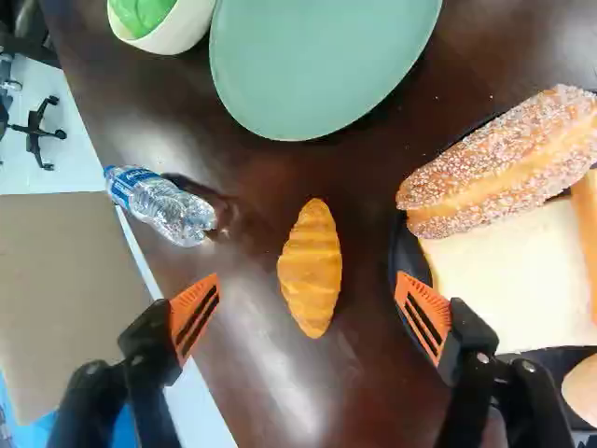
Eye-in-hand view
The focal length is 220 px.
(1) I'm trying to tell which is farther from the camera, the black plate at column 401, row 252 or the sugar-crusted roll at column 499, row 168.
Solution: The black plate.
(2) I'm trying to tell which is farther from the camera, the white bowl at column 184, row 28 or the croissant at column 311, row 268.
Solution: The white bowl.
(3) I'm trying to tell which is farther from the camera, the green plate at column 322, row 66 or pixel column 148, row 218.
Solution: Pixel column 148, row 218.
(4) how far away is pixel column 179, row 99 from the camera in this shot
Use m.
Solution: 0.314 meters.
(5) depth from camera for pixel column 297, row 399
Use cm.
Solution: 26.6 centimeters.
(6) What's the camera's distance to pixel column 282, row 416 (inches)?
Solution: 10.9 inches.
